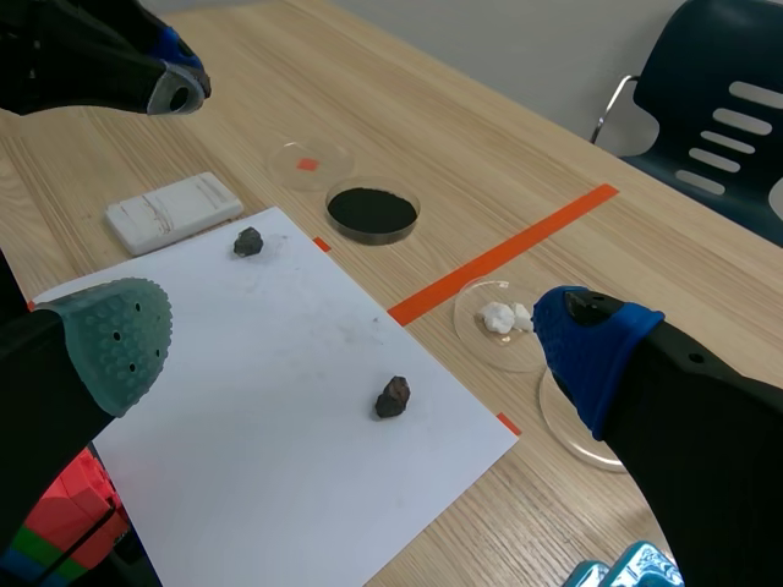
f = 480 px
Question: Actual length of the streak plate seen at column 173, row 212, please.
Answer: Looks like 4.1 inches.

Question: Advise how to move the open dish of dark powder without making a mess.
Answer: Keep it level and move slowly.

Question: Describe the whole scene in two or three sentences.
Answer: A light wooden table holds a large white sheet of paper with two dark, rough lumps on it, next to a scuffed white rectangular block. Nearby are clear round dishes, one filled with dark material and another holding white chunks, along with strips of orange tape. Black gripper parts with coloured tips come in from the edges, and a dark chair stands by a pale wall in the background.

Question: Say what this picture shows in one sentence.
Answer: Black gripper fingers with blue and green tips reach over a wooden table holding a white sheet of paper, two dark rocks and several clear round dishes.

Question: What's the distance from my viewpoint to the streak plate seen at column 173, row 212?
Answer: 16.5 inches or so.

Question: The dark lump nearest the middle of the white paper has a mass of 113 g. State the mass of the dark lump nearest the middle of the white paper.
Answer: 113 g

